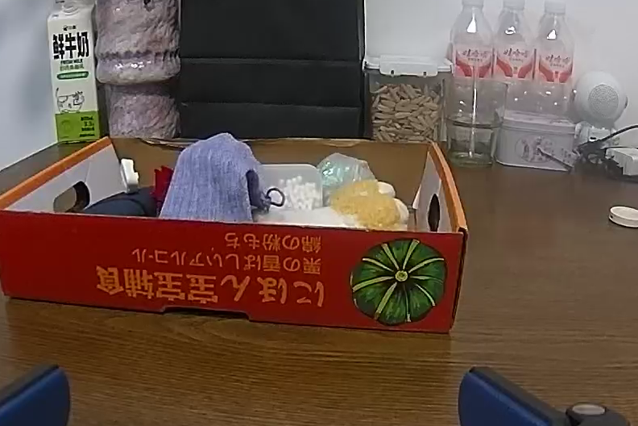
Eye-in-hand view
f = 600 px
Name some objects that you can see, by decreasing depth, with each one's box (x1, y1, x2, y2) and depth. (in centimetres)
- clear food container: [365, 56, 450, 142], 75.8 cm
- clear plastic bottle: [532, 1, 574, 117], 75.4 cm
- blue cloth: [160, 133, 268, 223], 42.1 cm

